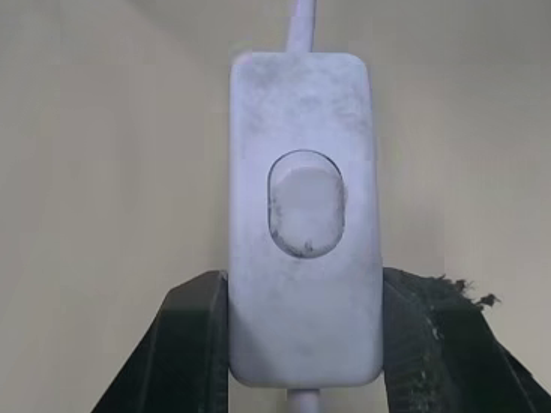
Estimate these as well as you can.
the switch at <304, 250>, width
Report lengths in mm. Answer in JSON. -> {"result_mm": 23}
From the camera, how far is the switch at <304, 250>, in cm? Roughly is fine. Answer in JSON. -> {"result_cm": 9}
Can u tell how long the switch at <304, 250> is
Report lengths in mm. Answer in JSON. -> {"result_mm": 56}
